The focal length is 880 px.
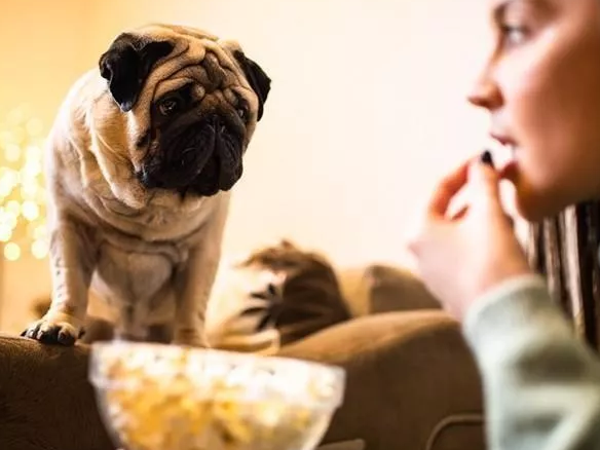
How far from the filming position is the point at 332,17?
2133 mm

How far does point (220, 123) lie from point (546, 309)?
0.48 metres

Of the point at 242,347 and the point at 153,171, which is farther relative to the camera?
the point at 242,347

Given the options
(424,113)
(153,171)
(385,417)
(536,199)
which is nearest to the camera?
(536,199)

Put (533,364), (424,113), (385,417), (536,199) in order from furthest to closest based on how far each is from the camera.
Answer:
1. (424,113)
2. (385,417)
3. (536,199)
4. (533,364)

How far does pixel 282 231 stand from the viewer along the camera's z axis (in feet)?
7.33

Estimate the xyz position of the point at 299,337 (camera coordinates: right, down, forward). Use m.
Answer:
(0.00, 0.20, 1.57)

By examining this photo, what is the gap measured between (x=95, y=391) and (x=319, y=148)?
4.02ft

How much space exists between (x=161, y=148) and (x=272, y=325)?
2.30 feet

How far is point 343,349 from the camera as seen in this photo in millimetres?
1303

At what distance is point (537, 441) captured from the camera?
556 millimetres

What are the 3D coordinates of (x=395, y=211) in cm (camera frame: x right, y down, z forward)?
(22, -3, 202)

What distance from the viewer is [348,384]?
4.18 feet

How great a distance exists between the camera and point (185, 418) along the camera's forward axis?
57cm

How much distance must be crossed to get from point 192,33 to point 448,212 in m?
0.44

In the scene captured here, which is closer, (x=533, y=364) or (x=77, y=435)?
(x=533, y=364)

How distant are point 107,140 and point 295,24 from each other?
1223 millimetres

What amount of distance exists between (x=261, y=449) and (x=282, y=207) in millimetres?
1631

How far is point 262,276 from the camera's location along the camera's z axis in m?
1.70

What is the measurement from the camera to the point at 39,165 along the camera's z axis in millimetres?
2863

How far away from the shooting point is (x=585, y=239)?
93cm

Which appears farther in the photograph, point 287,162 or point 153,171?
point 287,162

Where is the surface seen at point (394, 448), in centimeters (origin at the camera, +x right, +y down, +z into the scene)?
(14, 34, 133)
